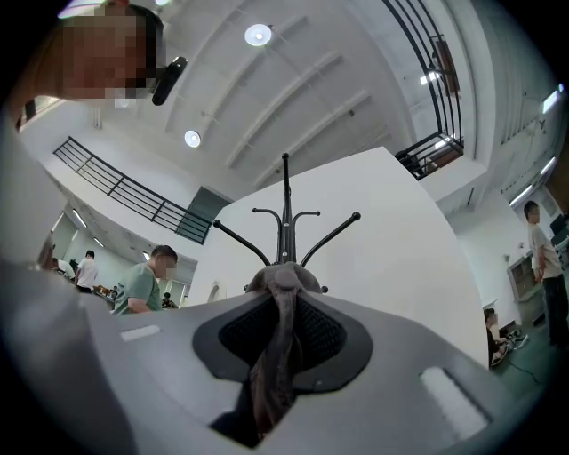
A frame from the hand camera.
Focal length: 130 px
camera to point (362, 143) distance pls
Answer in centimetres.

Approx. 394.7 centimetres

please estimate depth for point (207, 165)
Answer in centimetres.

Approx. 492.6 centimetres

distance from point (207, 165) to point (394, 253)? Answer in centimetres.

Approx. 640.5 centimetres

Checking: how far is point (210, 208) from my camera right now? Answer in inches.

Approx. 179.7 inches

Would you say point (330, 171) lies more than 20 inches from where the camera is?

Yes

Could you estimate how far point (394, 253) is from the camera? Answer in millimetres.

Approx. 376 millimetres

